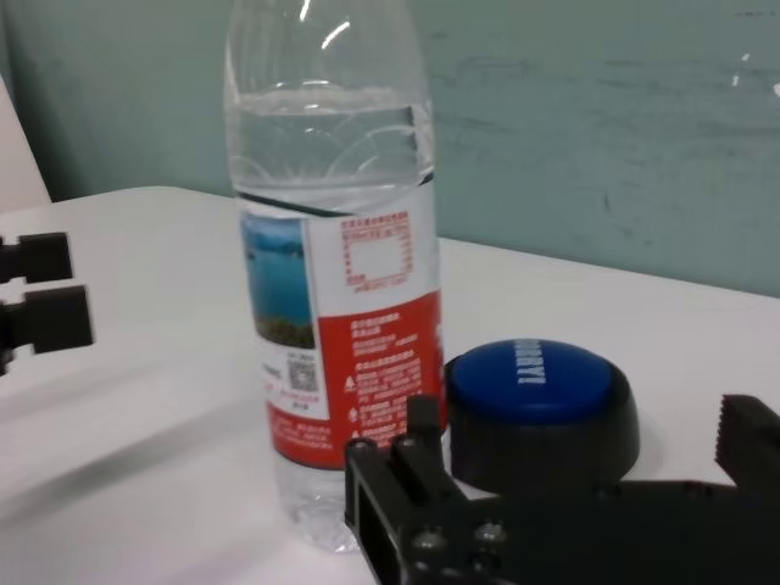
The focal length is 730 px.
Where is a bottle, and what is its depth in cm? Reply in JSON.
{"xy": [329, 102], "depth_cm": 20.7}
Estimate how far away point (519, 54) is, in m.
0.53
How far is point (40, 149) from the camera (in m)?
1.16
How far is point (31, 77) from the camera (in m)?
1.11
